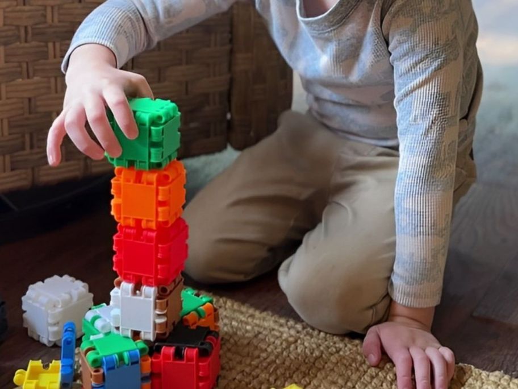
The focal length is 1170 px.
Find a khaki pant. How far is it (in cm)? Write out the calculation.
Position in the image: (306, 213)
Opposite edges: (184, 213), (456, 199)
Apparent size = √((456 - 184)² + (213 - 199)²) = 272 px
Real size ≈ 24.6 cm
Distance from the camera = focal length × real size / apparent size = 1170 × 24.6 / 272 = 105.8 cm
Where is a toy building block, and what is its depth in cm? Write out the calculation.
Position in the image: (148, 196)
Opposite edges: (111, 205), (183, 187)
Apparent size = √((183 - 111)² + (205 - 187)²) = 74 px
Real size ≈ 5.2 cm
Distance from the camera = focal length × real size / apparent size = 1170 × 5.2 / 74 = 82.2 cm
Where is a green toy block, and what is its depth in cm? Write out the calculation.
Position in the image: (150, 135)
Opposite edges: (130, 166), (168, 100)
Apparent size = √((168 - 130)² + (166 - 100)²) = 76 px
Real size ≈ 5.2 cm
Distance from the camera = focal length × real size / apparent size = 1170 × 5.2 / 76 = 80.1 cm
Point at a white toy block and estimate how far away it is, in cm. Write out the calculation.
Position in the image: (55, 307)
Opposite edges: (27, 330), (84, 283)
Apparent size = √((84 - 27)² + (330 - 283)²) = 74 px
Real size ≈ 5.9 cm
Distance from the camera = focal length × real size / apparent size = 1170 × 5.9 / 74 = 93.3 cm
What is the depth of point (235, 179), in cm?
110.6
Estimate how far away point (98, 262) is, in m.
1.081
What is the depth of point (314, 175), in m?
1.097
